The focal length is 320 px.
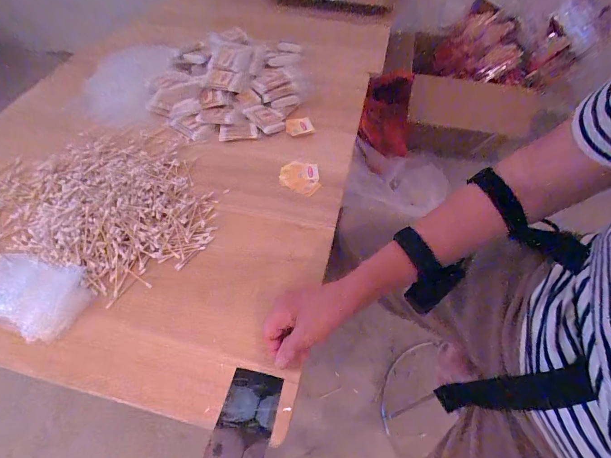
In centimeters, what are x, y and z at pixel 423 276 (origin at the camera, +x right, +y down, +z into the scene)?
(14.0, 5.6, 38.2)

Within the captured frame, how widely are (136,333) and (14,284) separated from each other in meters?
0.19

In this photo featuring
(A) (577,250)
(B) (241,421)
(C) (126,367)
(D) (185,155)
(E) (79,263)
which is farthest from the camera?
(D) (185,155)

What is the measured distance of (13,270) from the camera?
465 mm

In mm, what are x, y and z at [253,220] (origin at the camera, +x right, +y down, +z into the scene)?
(-86, -15, 532)

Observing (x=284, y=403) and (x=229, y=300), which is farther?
(x=229, y=300)

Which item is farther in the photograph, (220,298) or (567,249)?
(220,298)

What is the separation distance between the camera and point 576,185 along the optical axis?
0.31 m

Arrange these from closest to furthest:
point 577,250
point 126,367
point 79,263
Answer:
point 577,250, point 126,367, point 79,263

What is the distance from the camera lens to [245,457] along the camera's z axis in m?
0.34

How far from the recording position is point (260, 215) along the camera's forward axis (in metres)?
0.54

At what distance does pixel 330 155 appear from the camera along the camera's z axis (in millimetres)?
617

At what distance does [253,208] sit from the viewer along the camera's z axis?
54.8 centimetres

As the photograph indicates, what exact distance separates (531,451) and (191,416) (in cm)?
35.5

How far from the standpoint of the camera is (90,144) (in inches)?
24.32

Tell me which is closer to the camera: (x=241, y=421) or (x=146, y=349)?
(x=241, y=421)

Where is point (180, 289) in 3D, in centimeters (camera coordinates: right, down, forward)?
(-17.7, 8.5, 45.5)

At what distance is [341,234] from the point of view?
506 millimetres

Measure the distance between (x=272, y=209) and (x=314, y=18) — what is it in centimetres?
51.5

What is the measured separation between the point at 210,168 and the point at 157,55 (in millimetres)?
374

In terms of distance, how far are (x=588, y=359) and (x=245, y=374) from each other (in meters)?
0.34

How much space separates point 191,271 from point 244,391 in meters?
0.18

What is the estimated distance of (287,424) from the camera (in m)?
0.36
